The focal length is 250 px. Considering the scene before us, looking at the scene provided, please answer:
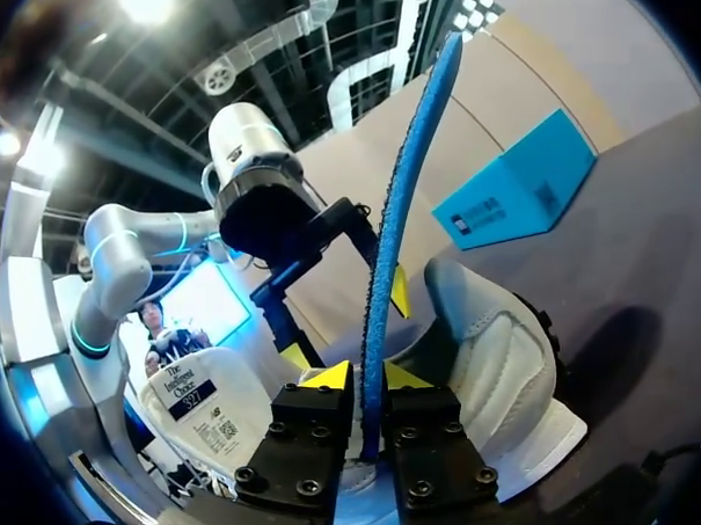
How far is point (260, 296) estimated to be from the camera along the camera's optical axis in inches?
8.47

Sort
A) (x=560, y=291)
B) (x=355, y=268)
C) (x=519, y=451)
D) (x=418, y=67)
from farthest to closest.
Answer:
(x=418, y=67), (x=355, y=268), (x=560, y=291), (x=519, y=451)

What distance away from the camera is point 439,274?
101 millimetres

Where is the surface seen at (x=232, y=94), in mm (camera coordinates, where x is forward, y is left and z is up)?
(3488, 2339, 3255)

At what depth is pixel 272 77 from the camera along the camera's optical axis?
11.565 feet

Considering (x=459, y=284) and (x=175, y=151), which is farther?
(x=175, y=151)

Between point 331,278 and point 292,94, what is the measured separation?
4581 millimetres

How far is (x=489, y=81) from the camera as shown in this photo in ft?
4.360

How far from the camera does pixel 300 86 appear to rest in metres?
4.067

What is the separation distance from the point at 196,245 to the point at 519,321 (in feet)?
2.199

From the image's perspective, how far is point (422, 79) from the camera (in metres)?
1.576

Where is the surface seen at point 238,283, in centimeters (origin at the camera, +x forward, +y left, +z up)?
(191.6, 95.7, -16.8)

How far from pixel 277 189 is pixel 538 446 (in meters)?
0.220

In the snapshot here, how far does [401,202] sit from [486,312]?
5.8 cm

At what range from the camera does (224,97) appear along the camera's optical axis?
3443 millimetres

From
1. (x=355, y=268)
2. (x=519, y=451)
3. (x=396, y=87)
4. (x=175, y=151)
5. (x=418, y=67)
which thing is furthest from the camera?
(x=396, y=87)

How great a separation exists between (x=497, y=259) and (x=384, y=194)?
56.59 inches

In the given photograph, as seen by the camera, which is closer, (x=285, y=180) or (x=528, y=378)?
(x=528, y=378)

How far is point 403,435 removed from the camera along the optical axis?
2.39 inches

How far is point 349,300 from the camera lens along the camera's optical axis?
171.0 cm

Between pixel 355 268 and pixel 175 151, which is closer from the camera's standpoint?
pixel 355 268

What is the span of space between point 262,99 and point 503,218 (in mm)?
5269

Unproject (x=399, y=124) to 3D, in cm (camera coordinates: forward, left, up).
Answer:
(171.3, -37.1, 111.4)
